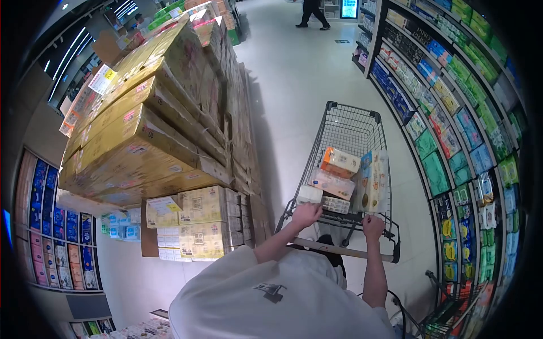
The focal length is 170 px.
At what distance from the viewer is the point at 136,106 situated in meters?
0.301

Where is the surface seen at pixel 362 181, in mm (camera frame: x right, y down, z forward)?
(499, 53, 820)

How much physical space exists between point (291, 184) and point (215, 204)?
3.590 ft

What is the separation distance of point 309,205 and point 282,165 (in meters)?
1.118

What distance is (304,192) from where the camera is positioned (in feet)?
2.416

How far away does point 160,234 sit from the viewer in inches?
28.96

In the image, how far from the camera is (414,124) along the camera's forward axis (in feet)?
4.302

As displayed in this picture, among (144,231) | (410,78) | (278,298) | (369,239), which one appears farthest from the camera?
(410,78)

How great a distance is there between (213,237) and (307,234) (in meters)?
0.993

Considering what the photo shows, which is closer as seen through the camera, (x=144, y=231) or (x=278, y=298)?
(x=278, y=298)

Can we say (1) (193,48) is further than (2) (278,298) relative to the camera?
Yes

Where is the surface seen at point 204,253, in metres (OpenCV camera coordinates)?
(-0.251, 0.327, 0.603)

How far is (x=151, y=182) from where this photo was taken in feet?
1.847

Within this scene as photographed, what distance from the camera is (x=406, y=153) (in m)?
1.421

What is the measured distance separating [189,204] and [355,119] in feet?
3.591

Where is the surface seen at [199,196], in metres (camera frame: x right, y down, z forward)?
(-0.292, 0.108, 0.698)

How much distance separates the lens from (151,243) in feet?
2.268

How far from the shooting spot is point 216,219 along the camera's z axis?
65.7cm

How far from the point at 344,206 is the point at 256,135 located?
128.6 centimetres

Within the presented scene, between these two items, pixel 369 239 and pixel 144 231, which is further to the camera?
pixel 144 231

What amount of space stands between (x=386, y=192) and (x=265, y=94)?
1793 millimetres

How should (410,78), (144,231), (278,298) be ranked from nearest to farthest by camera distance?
(278,298) < (144,231) < (410,78)

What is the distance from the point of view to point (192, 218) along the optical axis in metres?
0.682
